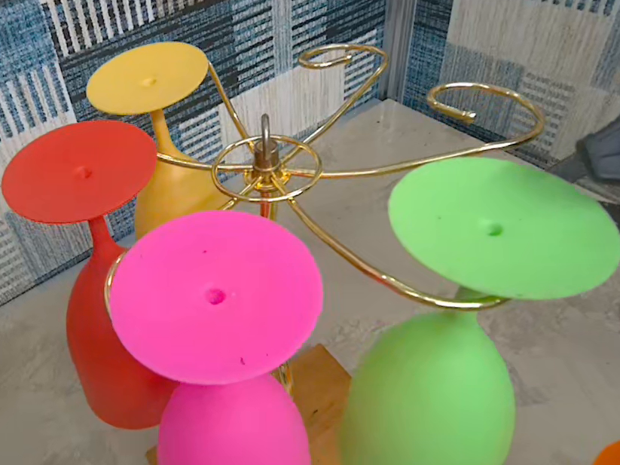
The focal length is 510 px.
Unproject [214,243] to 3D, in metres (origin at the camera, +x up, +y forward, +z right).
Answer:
(-0.004, 0.194, -0.038)

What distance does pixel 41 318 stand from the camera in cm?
59.3

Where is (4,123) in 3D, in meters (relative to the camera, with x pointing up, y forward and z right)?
(0.121, 0.536, -0.359)

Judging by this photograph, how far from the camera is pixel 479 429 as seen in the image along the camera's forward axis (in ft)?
0.82

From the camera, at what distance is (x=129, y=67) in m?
0.30

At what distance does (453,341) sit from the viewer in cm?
24.2

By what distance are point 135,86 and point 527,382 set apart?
47.0 centimetres

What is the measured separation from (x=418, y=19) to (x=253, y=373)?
0.86m

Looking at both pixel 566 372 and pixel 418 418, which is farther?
pixel 566 372

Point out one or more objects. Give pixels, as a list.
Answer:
- wine glass rack (267, 162)
- green wine glass (427, 420)

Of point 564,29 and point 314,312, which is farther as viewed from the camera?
point 564,29

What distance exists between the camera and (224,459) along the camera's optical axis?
22.0 centimetres

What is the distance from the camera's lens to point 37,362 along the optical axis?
54.6 centimetres

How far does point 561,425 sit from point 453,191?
39.8 centimetres

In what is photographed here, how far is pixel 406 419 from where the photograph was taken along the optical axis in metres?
0.25

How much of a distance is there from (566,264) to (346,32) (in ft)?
2.45

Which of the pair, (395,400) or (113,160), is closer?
(113,160)

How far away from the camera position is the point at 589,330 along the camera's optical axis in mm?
612
